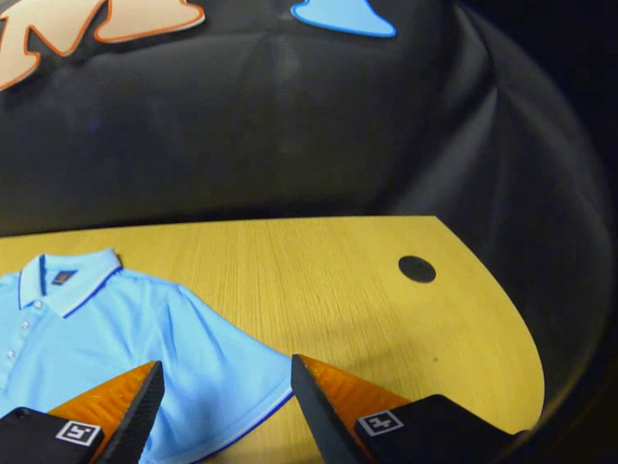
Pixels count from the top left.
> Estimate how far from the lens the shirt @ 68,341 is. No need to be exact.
~0.15 metres
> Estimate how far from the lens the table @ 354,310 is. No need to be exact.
~0.25 metres
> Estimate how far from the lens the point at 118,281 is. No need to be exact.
~0.23 metres
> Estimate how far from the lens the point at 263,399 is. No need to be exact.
~0.16 metres
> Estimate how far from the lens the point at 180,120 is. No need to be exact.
~0.28 metres
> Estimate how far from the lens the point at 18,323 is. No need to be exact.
~0.14 metres
